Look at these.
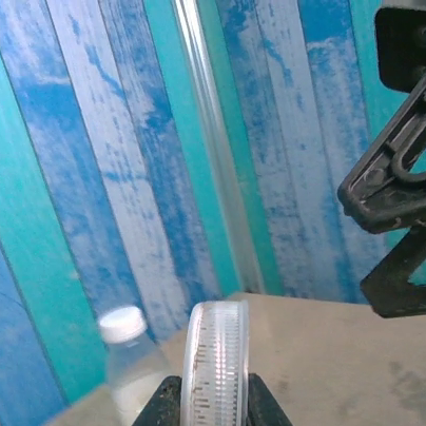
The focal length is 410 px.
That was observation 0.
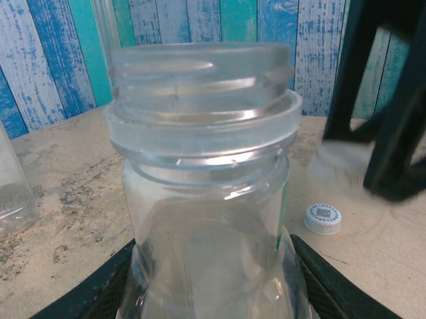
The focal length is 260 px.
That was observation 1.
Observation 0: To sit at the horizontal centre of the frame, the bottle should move right.
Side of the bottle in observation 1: left.
